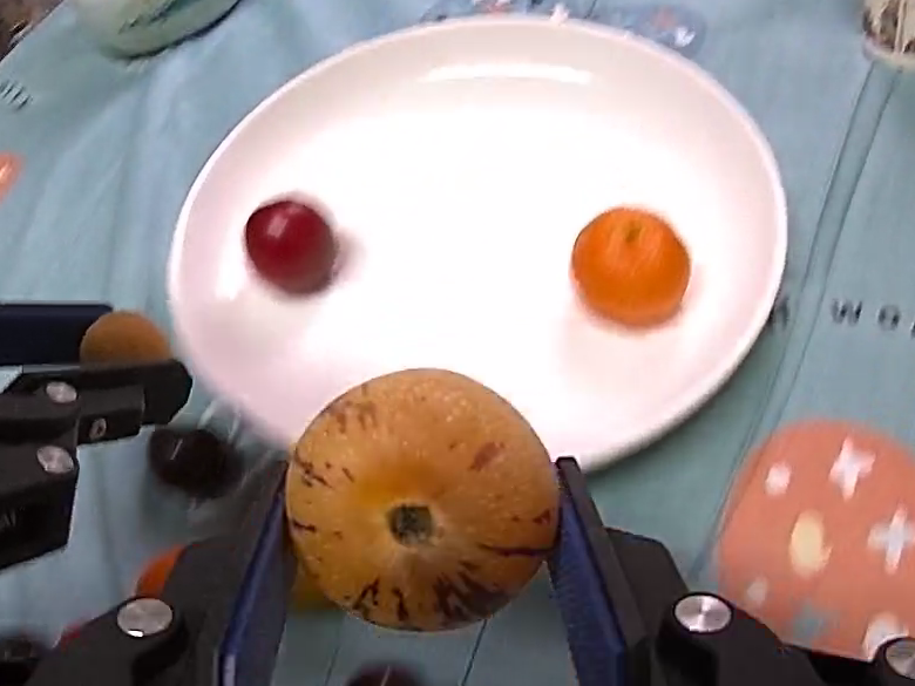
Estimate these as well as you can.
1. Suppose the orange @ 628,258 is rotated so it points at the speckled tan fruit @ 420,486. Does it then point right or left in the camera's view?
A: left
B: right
A
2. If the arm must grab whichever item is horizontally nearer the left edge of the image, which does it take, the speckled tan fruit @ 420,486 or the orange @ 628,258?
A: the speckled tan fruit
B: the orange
A
